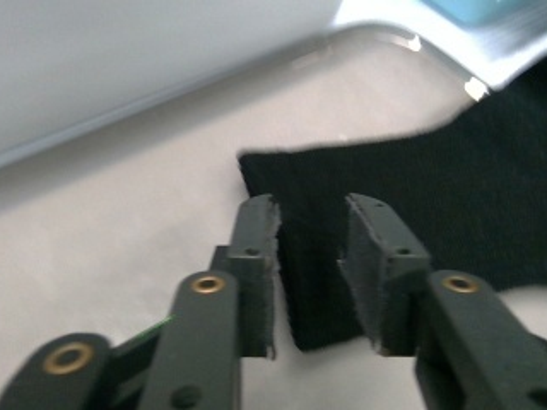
Of the two, the surface at 122,330 and the surface at 486,200, the farther is the surface at 486,200.
Of the two, the tray at 79,238 and the black cloth at 465,197, the farther is the black cloth.
Of the two, the surface at 499,65 and the surface at 317,359, the farther is the surface at 499,65.
Of the two, the surface at 392,99 and the surface at 282,328, the farther is the surface at 392,99.
The surface at 298,111 sits seventeen centimetres from the camera.
The distance separating the tray at 79,238 and the black cloth at 465,197 is roughly fifteen centimetres.
